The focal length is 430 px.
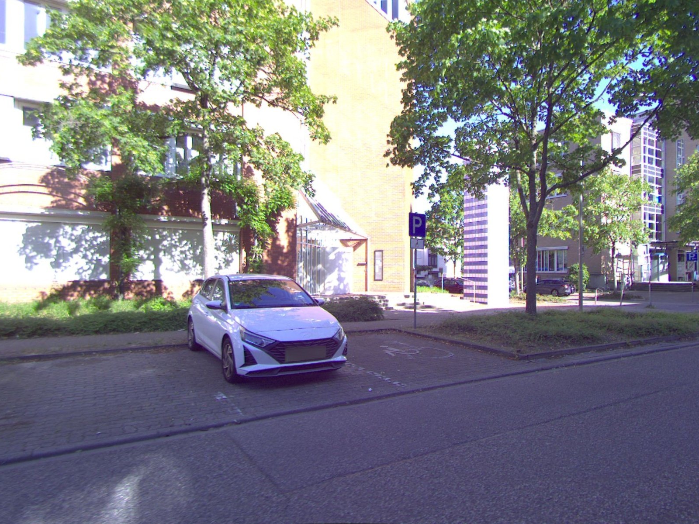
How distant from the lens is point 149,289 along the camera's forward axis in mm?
15630

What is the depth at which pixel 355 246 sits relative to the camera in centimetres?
2496

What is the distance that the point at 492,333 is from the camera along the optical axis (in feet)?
30.7

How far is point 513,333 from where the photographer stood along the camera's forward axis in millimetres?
9146

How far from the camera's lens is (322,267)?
21.9 metres

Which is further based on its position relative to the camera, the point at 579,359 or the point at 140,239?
the point at 140,239

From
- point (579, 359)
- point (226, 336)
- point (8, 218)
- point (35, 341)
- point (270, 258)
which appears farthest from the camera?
point (270, 258)

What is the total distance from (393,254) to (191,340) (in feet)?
57.2

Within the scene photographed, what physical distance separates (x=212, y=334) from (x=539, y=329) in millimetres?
6767

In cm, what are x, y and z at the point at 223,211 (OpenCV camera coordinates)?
(-500, -191, 1702)

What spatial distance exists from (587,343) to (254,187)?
12.0 metres

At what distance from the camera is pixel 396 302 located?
65.2 ft

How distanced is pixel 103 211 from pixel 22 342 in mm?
7441

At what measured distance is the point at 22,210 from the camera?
541 inches

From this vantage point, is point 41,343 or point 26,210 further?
point 26,210

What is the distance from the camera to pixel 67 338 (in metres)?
8.97

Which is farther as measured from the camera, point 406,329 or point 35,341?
point 406,329

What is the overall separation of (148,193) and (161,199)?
1.54 m

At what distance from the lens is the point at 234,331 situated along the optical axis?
19.0ft

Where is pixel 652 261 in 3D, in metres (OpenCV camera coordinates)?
(30.85, -0.07, 43.70)

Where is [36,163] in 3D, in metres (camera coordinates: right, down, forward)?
(-9.69, -2.94, 13.33)

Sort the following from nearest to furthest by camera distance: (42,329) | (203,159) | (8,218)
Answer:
(42,329), (203,159), (8,218)

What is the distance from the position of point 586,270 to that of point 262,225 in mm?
37094
